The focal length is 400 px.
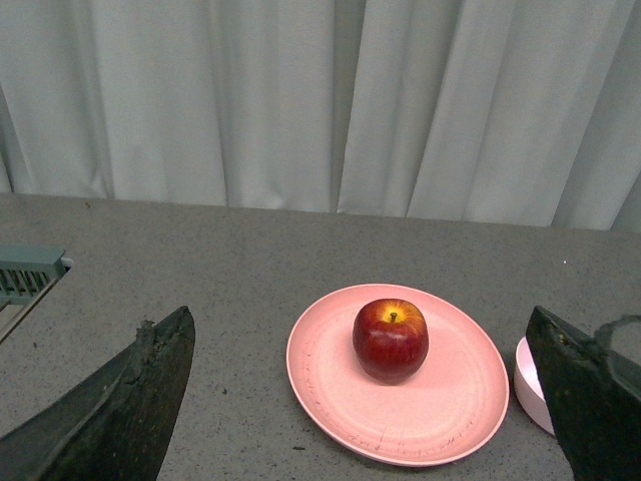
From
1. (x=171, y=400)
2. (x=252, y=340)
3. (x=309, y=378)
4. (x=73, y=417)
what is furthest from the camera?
(x=252, y=340)

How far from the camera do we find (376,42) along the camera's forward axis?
556 mm

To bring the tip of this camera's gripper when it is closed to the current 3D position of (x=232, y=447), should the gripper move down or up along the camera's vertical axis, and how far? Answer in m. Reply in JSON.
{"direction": "down", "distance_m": 0.162}

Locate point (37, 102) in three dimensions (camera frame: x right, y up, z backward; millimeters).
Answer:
(-451, 230, -633)

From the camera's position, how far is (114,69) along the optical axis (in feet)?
1.976

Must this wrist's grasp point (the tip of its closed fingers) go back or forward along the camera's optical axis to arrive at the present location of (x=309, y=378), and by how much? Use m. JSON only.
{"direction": "forward", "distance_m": 0.311}

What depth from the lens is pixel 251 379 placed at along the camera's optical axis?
41.8cm

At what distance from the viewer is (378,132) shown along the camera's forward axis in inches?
25.00

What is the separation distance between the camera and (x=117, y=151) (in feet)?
2.233

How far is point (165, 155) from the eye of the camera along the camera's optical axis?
68.0 cm

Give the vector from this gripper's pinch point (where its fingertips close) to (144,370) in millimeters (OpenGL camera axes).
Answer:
(-43, -5, 27)

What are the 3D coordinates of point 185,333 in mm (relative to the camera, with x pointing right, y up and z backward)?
(-31, -20, -92)

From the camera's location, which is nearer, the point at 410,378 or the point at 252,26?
the point at 410,378

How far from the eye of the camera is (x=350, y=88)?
2.031 ft

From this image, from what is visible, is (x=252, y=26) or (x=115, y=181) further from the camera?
(x=115, y=181)

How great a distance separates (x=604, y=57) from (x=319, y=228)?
1.605ft

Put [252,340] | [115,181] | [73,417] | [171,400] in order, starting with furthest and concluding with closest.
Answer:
1. [115,181]
2. [252,340]
3. [171,400]
4. [73,417]

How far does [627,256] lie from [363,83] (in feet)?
1.726

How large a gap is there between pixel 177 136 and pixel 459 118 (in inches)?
17.81

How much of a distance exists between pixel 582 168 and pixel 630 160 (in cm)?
6.8

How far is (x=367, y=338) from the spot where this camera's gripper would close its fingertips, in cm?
29.8

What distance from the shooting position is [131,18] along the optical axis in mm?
564

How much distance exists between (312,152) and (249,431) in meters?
0.442

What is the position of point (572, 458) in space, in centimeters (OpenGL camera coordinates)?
(5.3, -4.5, -8.4)

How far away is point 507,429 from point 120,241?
576mm

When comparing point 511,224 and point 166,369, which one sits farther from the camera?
point 511,224

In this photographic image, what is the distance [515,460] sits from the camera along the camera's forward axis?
14.28 inches
